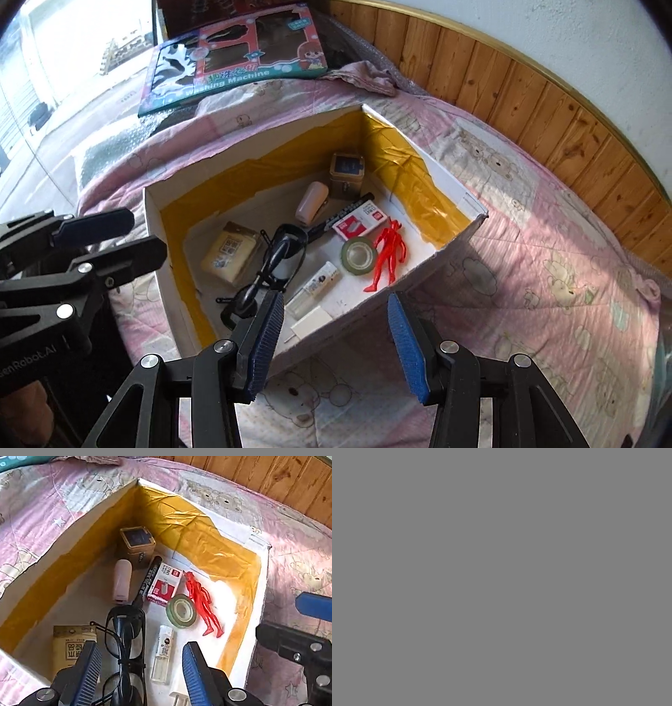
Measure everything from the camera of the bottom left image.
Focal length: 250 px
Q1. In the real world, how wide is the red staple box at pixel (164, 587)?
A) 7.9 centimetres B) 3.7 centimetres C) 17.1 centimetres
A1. B

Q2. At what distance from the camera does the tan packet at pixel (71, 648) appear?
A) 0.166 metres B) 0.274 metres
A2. B

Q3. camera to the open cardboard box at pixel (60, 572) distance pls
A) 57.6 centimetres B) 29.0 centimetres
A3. B

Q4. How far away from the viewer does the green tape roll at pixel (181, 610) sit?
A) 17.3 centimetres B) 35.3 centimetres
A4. B

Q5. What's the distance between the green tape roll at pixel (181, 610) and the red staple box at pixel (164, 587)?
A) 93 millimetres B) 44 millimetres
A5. B

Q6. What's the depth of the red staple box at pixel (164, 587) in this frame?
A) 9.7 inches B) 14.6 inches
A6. B

